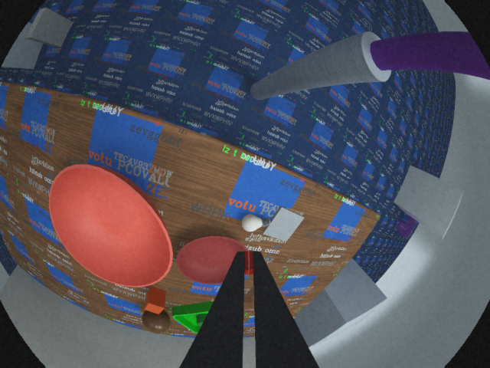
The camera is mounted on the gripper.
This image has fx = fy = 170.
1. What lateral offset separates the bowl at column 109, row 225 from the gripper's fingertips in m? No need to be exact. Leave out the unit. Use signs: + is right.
-0.20
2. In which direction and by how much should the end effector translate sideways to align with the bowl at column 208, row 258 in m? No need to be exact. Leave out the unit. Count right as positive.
-0.06
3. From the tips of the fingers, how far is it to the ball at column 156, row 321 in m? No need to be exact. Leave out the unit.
0.32
